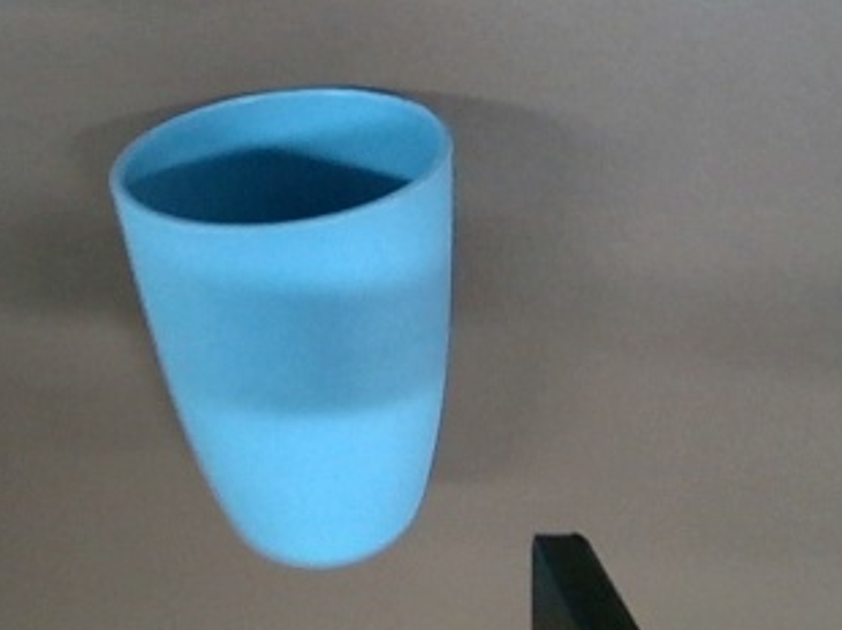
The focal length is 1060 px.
the light-blue cup at (272, 389) width = 7.2 centimetres.
the light-blue cup at (272, 389) real-world length = 12.4 centimetres.
